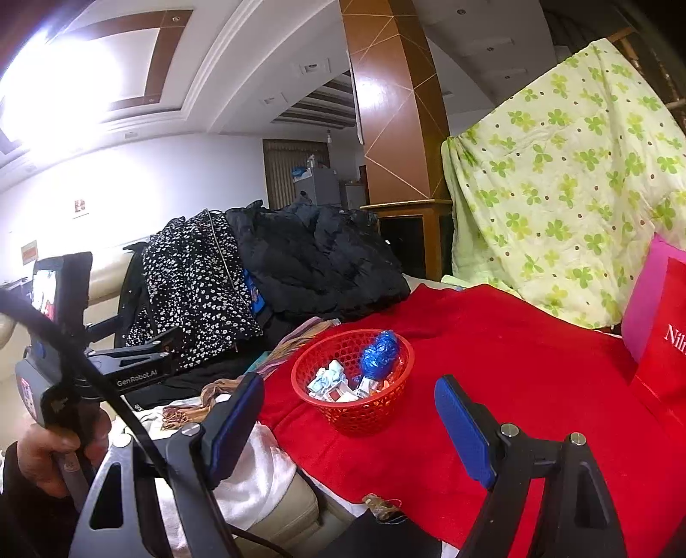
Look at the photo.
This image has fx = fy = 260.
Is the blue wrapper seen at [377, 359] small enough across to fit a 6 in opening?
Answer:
yep
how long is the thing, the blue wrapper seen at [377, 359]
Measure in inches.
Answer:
4.1 in
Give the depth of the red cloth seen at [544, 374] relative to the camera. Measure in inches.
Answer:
19.8 in
